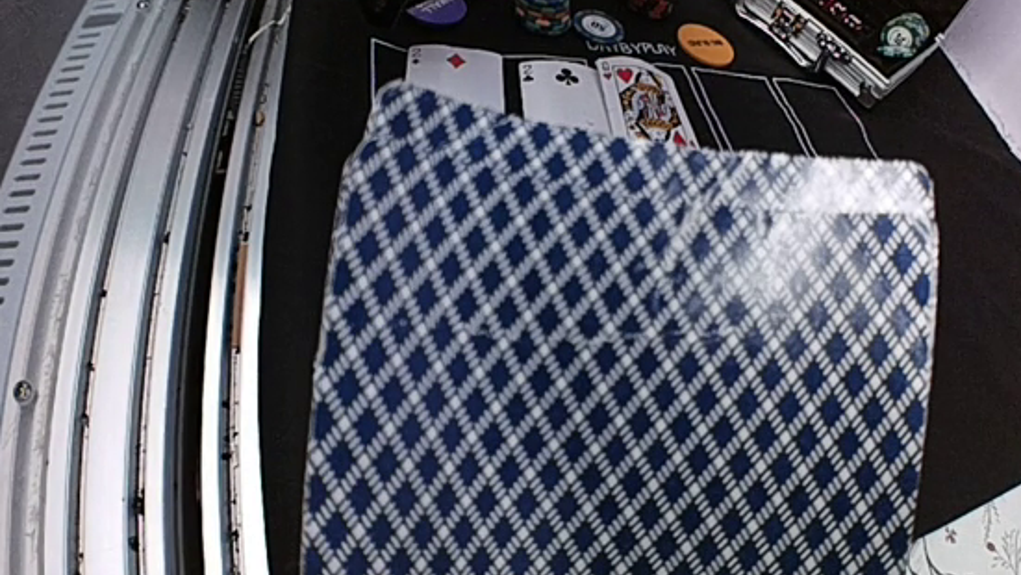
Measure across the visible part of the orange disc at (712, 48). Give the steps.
Physical span ≈ 4.8 cm
Edges: (678, 32), (733, 59)
Span in pixels = √((733 - 678)² + (59 - 32)²) = 61 px
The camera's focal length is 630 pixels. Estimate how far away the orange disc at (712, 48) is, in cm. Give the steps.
Depth = focal length · physical span / span in pixels = 630 · 4.8 / 61 = 49.6 cm
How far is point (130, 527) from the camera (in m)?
0.193
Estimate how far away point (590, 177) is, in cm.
6.3
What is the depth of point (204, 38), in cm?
33.3
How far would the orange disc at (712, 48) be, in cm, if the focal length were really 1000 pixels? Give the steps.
Depth = focal length · physical span / span in pixels = 1000 · 4.8 / 61 = 78.7 cm
